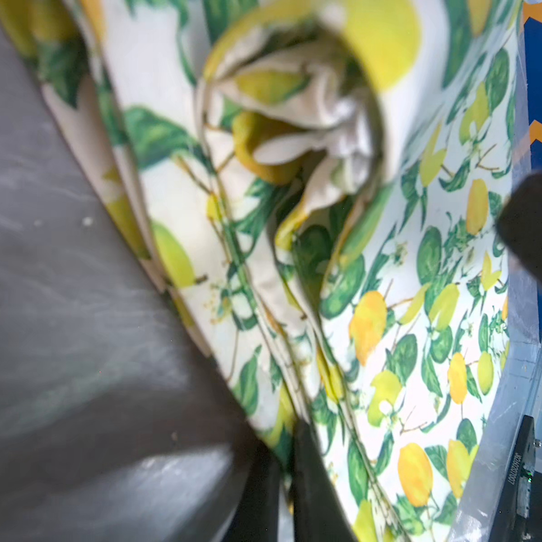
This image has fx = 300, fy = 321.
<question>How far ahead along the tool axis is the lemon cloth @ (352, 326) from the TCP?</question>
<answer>1.3 centimetres</answer>
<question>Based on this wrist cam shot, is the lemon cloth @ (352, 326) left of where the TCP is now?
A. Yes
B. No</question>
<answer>B.</answer>
